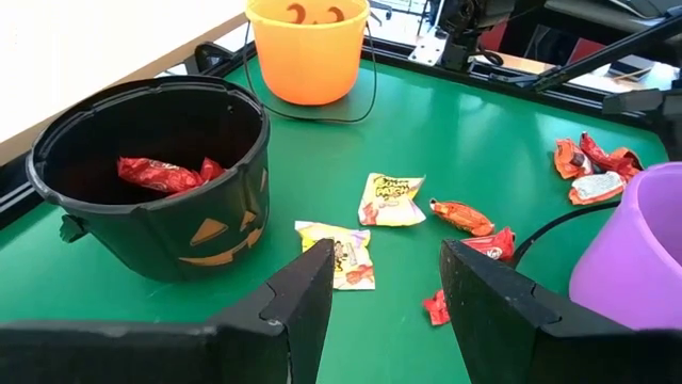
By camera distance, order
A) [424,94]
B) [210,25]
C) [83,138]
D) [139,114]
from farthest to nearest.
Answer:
[210,25], [424,94], [139,114], [83,138]

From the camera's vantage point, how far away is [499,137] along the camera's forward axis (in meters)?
0.514

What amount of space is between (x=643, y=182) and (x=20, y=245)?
57.3 centimetres

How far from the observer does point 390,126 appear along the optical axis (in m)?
0.518

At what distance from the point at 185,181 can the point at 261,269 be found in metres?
0.120

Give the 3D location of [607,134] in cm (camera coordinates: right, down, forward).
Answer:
(41.1, -9.5, 53.2)

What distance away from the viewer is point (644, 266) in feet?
0.748

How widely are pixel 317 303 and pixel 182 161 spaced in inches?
13.95

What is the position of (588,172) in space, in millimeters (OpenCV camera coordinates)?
(322, -31, 449)

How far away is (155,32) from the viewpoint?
0.649 metres

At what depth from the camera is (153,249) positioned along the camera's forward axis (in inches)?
10.02

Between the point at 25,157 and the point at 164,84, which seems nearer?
the point at 164,84

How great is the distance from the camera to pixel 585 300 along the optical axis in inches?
11.44

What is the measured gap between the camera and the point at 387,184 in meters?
0.409

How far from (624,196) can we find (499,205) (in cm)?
16.5

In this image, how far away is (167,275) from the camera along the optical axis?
0.291m

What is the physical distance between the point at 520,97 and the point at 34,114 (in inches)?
28.98

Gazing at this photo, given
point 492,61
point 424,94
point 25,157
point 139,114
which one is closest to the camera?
point 139,114

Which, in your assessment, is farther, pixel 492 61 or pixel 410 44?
pixel 410 44

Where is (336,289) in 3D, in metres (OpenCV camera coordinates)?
(-0.008, 0.090, 0.333)

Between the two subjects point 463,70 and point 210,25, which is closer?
point 463,70

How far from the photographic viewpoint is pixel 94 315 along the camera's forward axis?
30.3 cm

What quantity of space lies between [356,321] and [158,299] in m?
0.184
